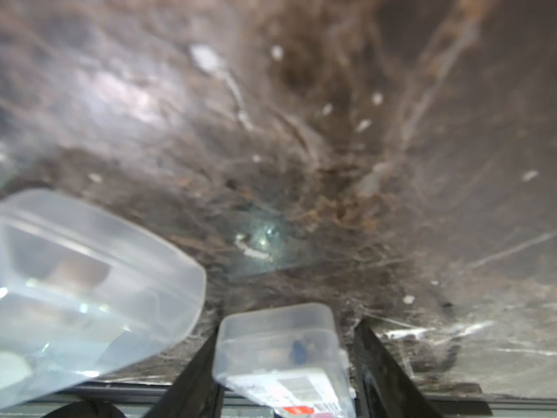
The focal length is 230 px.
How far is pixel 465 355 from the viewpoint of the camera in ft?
0.402

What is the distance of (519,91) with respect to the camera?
0.034 meters

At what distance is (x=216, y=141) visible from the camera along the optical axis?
0.133ft

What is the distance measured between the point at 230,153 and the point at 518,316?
12.5cm

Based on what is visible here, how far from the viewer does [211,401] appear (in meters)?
0.082

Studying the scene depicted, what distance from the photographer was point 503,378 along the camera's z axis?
16.0cm

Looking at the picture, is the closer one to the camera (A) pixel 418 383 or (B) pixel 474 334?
(B) pixel 474 334

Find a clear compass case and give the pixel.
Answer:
(280, 348)

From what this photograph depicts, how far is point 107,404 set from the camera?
17.6 centimetres

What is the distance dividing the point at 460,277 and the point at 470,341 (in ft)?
0.216

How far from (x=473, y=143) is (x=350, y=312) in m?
0.065

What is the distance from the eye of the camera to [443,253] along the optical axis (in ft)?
0.201

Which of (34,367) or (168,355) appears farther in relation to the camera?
(168,355)

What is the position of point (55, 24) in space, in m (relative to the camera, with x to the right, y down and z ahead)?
(-0.028, -0.021, 0.030)

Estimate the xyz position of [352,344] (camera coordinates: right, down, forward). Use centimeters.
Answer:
(3.5, 5.9, 10.8)

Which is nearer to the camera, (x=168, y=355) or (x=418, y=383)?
(x=168, y=355)

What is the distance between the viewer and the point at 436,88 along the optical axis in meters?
0.034

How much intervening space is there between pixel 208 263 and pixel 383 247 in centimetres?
4.7
